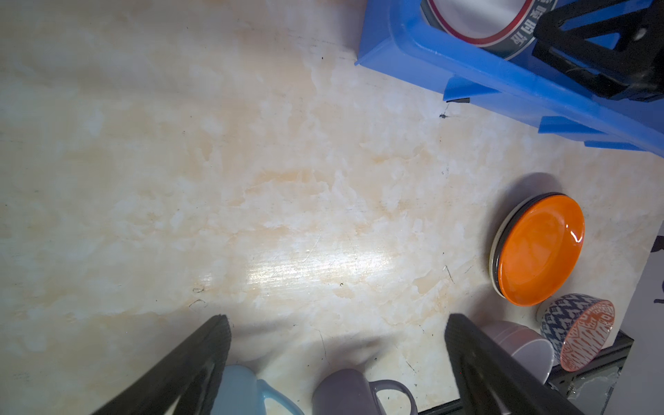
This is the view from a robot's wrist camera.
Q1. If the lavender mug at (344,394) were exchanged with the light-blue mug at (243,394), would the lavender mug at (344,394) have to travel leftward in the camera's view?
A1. Yes

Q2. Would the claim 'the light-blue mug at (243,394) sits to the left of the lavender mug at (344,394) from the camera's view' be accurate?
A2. Yes

